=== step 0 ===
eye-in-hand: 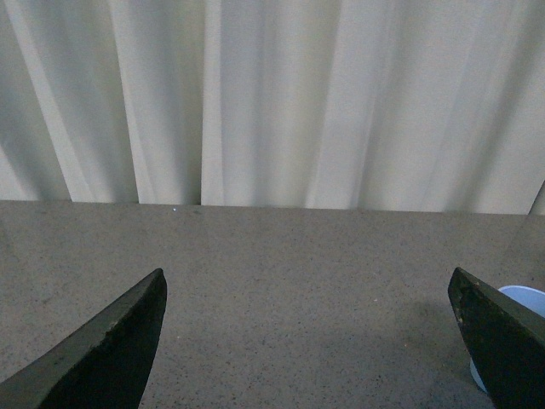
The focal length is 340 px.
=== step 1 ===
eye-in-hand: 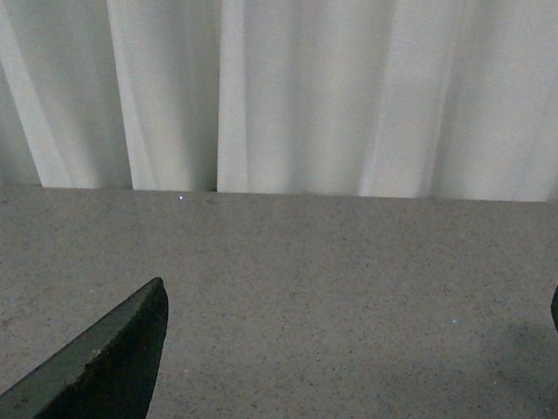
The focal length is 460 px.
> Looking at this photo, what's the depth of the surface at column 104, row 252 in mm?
It's about 570 millimetres away.
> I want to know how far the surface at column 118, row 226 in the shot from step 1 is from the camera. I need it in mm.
Somewhere near 614 millimetres.
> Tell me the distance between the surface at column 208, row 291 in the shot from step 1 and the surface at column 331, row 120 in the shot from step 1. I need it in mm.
Straight line: 280 millimetres.
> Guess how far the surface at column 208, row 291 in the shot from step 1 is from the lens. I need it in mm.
Somewhere near 508 millimetres.
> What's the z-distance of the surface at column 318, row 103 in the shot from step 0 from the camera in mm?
Depth: 572 millimetres.
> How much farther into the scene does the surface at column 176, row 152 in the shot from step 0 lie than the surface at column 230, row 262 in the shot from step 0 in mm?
91 millimetres farther.
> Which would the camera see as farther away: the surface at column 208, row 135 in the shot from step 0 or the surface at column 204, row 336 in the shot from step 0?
That's the surface at column 208, row 135 in the shot from step 0.
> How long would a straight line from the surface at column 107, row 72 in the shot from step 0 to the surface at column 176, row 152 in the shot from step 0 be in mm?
171 millimetres
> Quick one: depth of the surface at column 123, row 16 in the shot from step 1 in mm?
Around 531 millimetres.
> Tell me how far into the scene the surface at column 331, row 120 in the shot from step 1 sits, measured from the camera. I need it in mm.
Approximately 623 millimetres.
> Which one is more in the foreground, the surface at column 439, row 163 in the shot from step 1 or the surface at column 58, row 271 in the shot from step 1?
The surface at column 58, row 271 in the shot from step 1 is the nearer one.
